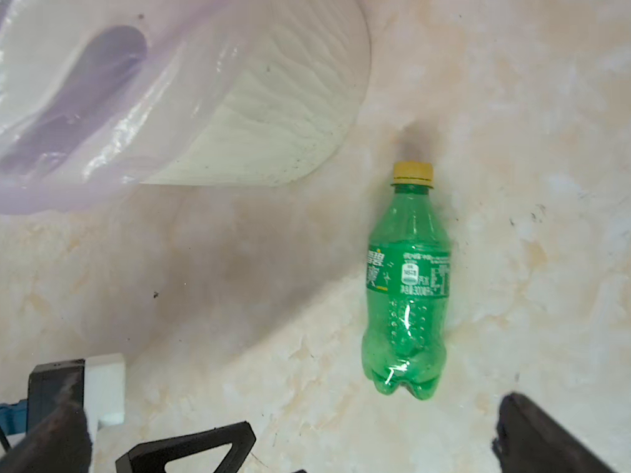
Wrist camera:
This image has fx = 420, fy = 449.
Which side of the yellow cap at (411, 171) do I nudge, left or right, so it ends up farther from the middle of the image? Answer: left
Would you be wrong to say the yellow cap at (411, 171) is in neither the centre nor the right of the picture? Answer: yes
